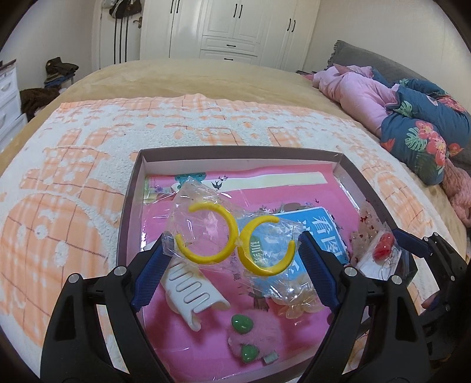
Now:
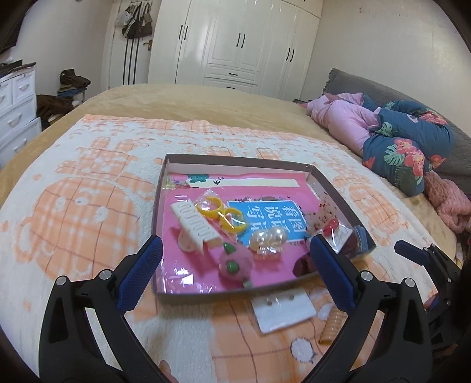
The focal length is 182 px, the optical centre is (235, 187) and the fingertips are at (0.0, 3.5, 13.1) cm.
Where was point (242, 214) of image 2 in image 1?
[258, 241]
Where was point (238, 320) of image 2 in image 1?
out of view
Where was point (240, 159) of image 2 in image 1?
[248, 149]
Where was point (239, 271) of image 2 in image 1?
[260, 354]
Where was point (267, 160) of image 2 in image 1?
[284, 148]
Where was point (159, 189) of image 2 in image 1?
[128, 205]
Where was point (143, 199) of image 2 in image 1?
[111, 224]
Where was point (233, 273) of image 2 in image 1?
[252, 359]
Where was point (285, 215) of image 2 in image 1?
[316, 233]
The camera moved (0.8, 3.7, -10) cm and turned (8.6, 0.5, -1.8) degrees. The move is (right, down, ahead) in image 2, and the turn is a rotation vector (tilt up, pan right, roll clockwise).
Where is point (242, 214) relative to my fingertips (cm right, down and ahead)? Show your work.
In image 1: (258, 241)
Lens distortion: small
With the camera's turn undone = (258, 241) rotated by (-8.6, -0.5, 1.8) degrees = (255, 273)
Disparity in y = 273 - 214 = 59 px
Pixels from centre = 273 - 187 = 86 px
Depth = (focal length * move down - pixels from centre * move ahead) / disparity = (182 * 3.7 - 86 * (-10)) / 59 = (673.4 - (-860)) / 59 = 1533.4 / 59 = 26.0 cm
Right of the camera = (x - centre x) * depth / focal length = (242 - 235) * 26.0 / 182 = 1.0 cm
Down from the camera = (y - centre y) * depth / focal length = (214 - 187) * 26.0 / 182 = 3.9 cm
Offset = (right, down, depth) - fingertips = (1.0, 3.9, 26.0) - (0.0, 3.5, 13.1) = (1.0, 0.4, 12.9) cm
Would the fingertips close on that exact spot? no
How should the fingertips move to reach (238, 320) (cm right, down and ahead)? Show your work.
In image 1: out of view, so can't triangulate
Depth ~ 14.1 cm
Right of the camera ~ 0.3 cm
Down from the camera ~ 12.8 cm
Offset = (right, down, depth) - fingertips = (0.3, 12.8, 14.1) - (0.0, 3.5, 13.1) = (0.3, 9.3, 1.0) cm
Would the fingertips close on that exact spot? no
